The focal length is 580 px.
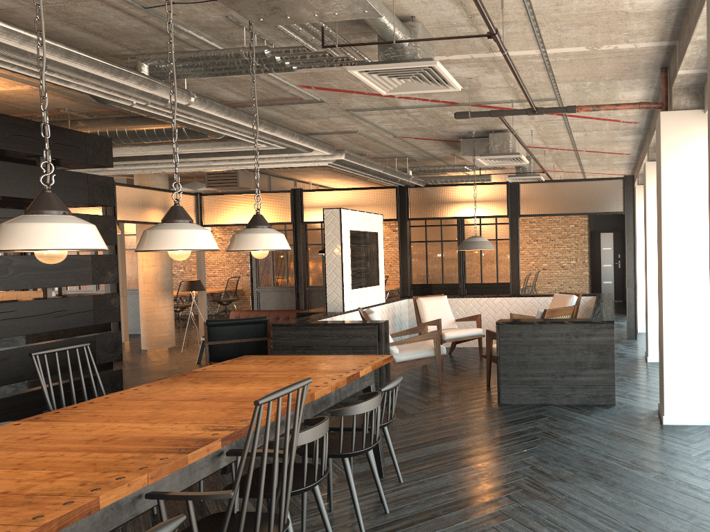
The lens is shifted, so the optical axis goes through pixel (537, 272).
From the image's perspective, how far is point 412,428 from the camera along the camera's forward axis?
5014mm

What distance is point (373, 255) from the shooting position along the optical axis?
807 cm

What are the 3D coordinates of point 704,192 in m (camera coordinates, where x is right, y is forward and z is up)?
(1.40, 4.85, 0.66)

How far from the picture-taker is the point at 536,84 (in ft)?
17.9

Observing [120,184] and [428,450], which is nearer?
[428,450]

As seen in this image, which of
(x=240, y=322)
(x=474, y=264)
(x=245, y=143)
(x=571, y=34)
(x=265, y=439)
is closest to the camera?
(x=265, y=439)

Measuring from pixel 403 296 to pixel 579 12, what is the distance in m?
6.68

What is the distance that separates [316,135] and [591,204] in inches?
175

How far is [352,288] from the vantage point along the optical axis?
7372mm

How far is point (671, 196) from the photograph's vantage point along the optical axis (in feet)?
16.0

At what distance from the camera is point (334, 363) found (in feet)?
12.8

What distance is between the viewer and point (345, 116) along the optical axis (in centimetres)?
652

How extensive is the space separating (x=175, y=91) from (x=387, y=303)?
19.3ft

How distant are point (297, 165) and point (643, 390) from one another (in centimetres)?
527

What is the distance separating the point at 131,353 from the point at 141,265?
58.7 inches

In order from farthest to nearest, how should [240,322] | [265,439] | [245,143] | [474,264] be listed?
[474,264] → [240,322] → [245,143] → [265,439]

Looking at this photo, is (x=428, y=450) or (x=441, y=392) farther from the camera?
(x=441, y=392)

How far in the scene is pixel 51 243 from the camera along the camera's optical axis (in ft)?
6.82

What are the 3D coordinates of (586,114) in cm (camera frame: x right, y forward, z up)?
(56, 673, 184)

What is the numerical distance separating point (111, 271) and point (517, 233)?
573cm

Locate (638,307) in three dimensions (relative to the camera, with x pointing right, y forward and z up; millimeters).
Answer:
(1837, 10477, -644)

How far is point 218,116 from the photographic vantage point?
4.78 meters

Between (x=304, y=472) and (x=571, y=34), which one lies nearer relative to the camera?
(x=304, y=472)
